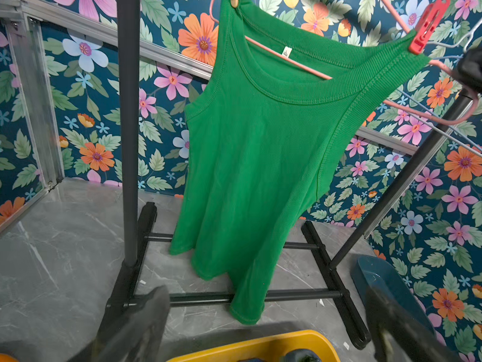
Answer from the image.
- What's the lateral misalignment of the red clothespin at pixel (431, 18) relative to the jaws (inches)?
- 5.7 in right
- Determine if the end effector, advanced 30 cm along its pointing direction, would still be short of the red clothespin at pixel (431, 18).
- No
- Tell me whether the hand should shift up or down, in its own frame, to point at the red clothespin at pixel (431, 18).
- Up
